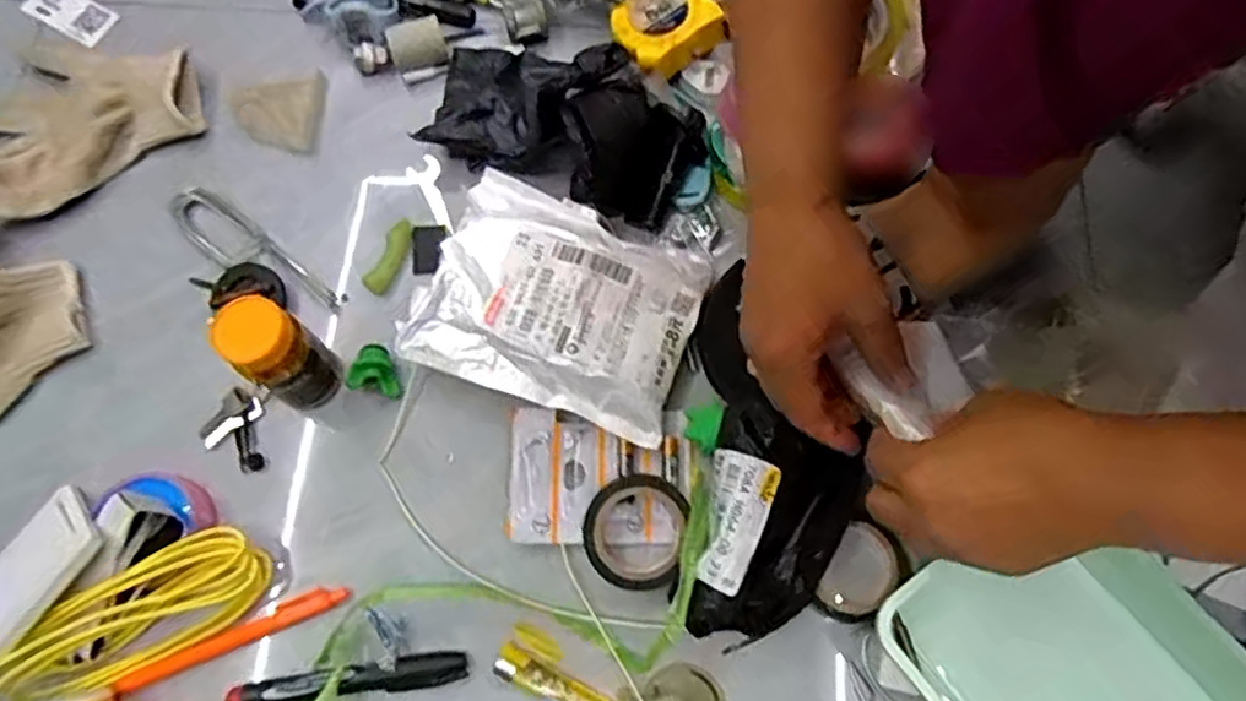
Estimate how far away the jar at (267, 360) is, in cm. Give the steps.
Edges: (223, 305), (327, 402)
Real span ≈ 8.6 cm
Span in pixels = √((327 − 223)² + (402 − 305)²) = 142 px
Focal length ≈ 780 px
Distance from the camera = focal length × real span ÷ span in pixels = 780 × 8.6 ÷ 142 = 47.2 cm
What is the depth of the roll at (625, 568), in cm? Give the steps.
Edges: (635, 473), (635, 590)
Real span ≈ 6.9 cm
Span in pixels = 590 − 473 = 117 px
Distance from the camera = focal length × real span ÷ span in pixels = 780 × 6.9 ÷ 117 = 46.0 cm
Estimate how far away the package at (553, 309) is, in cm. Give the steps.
Edges: (413, 293), (672, 386)
Real span ≈ 17.8 cm
Span in pixels = √((672 − 413)² + (386 − 293)²) = 275 px
Distance from the camera = focal length × real span ÷ span in pixels = 780 × 17.8 ÷ 275 = 50.5 cm
